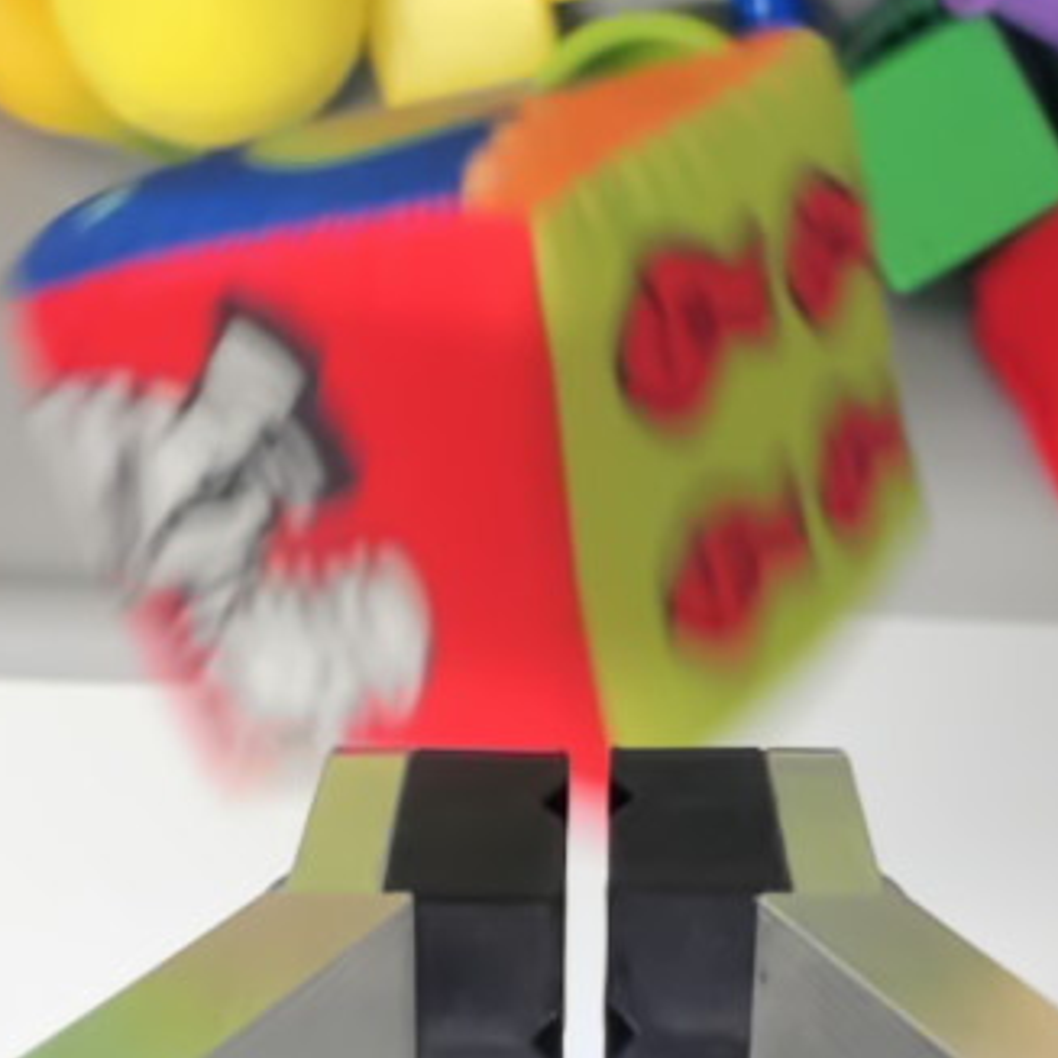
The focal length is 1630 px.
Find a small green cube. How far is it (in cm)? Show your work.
Pixel: (969, 166)
Opposite edges: (887, 52), (992, 245)
Size in pixels = sqrt((992 - 887)^2 + (245 - 52)^2) = 220 px
Real size: about 4.7 cm
Distance = focal length * real size / size in pixels = 1630 * 4.7 / 220 = 34.8 cm
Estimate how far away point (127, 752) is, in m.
0.435
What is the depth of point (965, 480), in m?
0.345
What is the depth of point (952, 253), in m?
0.354
